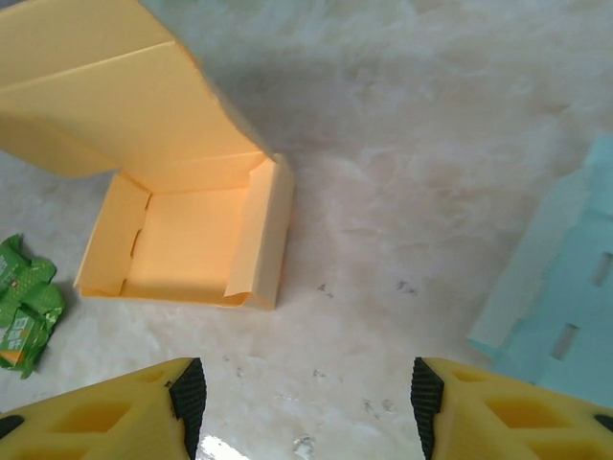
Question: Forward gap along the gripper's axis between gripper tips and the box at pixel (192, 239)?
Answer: Roughly 21.0 cm

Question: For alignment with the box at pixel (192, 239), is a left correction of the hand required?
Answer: Yes

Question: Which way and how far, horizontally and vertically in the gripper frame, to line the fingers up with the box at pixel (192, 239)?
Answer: Left by 9.4 cm, down by 6.7 cm

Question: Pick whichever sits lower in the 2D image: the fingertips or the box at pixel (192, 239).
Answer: The fingertips

